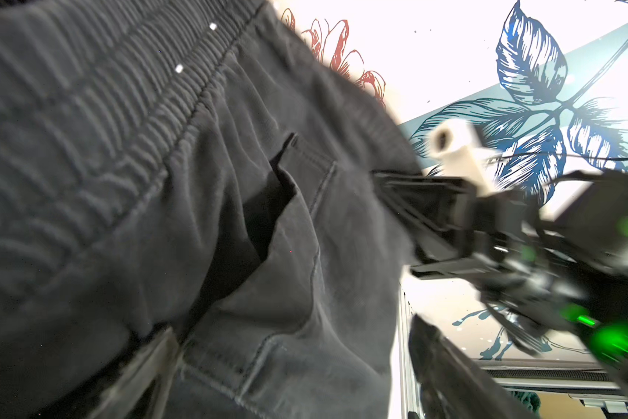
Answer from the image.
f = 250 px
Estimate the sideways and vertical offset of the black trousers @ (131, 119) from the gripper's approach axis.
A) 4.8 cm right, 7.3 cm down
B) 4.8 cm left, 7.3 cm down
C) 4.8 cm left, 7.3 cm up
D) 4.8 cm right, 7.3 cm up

C) 4.8 cm left, 7.3 cm up

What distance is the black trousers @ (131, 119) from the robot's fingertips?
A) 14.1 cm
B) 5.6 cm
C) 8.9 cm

C) 8.9 cm

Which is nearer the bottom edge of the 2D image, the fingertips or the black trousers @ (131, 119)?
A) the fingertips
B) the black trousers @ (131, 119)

A) the fingertips

